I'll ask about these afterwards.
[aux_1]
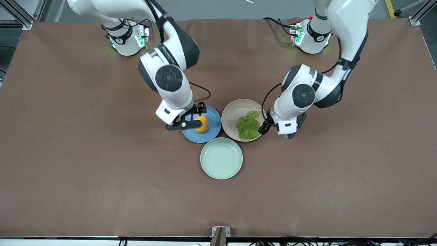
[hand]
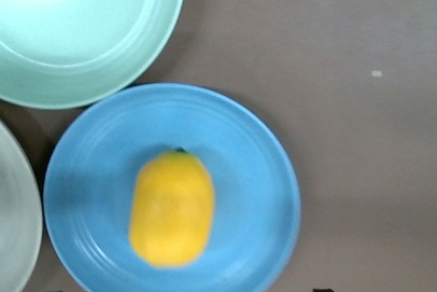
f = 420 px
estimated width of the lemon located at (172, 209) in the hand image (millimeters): 55
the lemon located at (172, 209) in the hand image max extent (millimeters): 82
